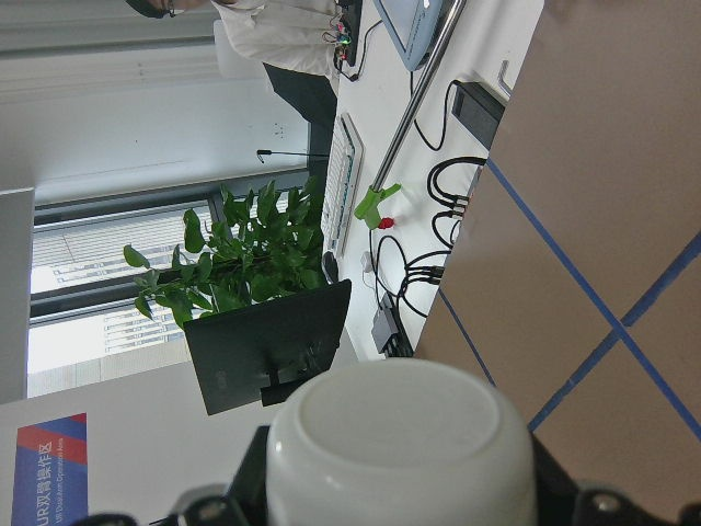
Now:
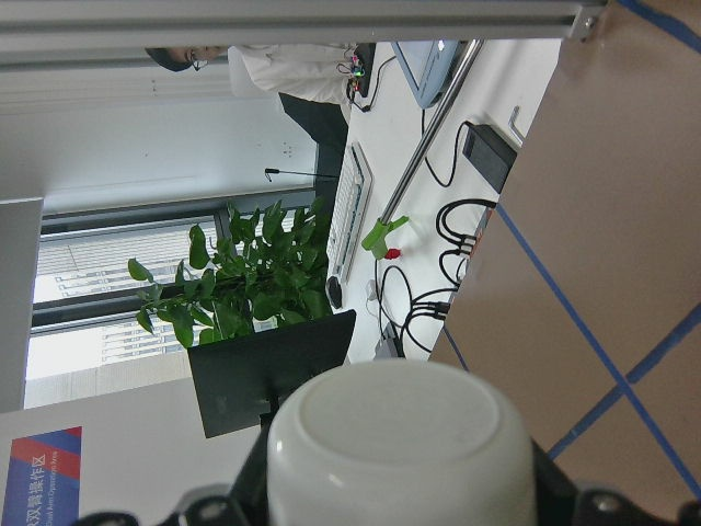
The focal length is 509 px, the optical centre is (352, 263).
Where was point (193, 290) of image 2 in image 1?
[190, 275]
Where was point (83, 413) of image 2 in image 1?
[87, 400]
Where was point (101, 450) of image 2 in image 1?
[106, 436]
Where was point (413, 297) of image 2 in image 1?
[407, 262]
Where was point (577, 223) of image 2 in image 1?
[568, 169]
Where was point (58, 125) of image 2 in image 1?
[45, 113]
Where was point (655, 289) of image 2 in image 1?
[648, 230]
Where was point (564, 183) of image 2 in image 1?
[554, 130]
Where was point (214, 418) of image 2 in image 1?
[215, 393]
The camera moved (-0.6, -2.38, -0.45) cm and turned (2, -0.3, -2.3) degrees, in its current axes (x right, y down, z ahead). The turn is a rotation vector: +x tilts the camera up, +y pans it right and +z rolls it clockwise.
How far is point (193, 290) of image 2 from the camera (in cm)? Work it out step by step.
Same point in image 1: (190, 275)
Lens distortion: small
With the camera's turn undone = (190, 275) rotated by (-2, 0.3, 2.3) degrees = (192, 286)
Disparity in y = 286 − 290 = -4 px, too small to triangulate
Estimated depth ≈ 291.4 cm
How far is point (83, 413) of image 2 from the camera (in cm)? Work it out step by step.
Same point in image 1: (87, 400)
Lens distortion: small
With the camera's turn undone = (87, 400) rotated by (-2, 0.3, 2.3) degrees = (82, 408)
Disparity in y = 408 − 413 = -5 px, too small to triangulate
Estimated depth ≈ 240.8 cm
